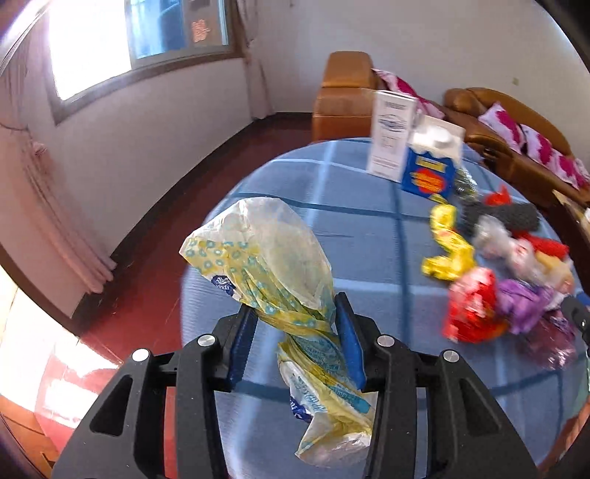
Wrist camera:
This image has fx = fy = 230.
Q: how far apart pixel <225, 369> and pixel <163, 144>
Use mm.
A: 1534 millimetres
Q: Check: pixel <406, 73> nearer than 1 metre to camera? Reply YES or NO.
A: NO
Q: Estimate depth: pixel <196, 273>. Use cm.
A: 20.4 centimetres
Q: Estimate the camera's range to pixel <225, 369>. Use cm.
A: 6.4 centimetres
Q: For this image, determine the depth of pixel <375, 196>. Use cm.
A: 28.8 centimetres
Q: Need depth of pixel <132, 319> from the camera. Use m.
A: 0.783 metres
